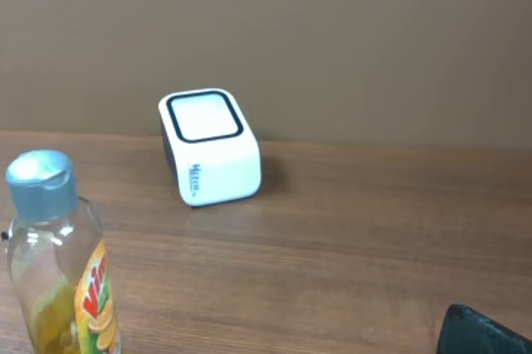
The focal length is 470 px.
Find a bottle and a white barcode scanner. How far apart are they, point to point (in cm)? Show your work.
Bottle: at (57, 251), depth ≈ 22.6 cm
White barcode scanner: at (211, 145), depth ≈ 48.3 cm
Offset in the image plane ≈ 9.2 cm
Depth offset = 48.3 - 22.6 = 25.7 cm
Straight-line distance = sqrt(offset in the image plane^2 + depth offset^2) = sqrt(9.2^2 + 25.7^2) = 27.3 cm
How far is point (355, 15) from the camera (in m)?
0.540
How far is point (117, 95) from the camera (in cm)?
65.4
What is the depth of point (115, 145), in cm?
64.4
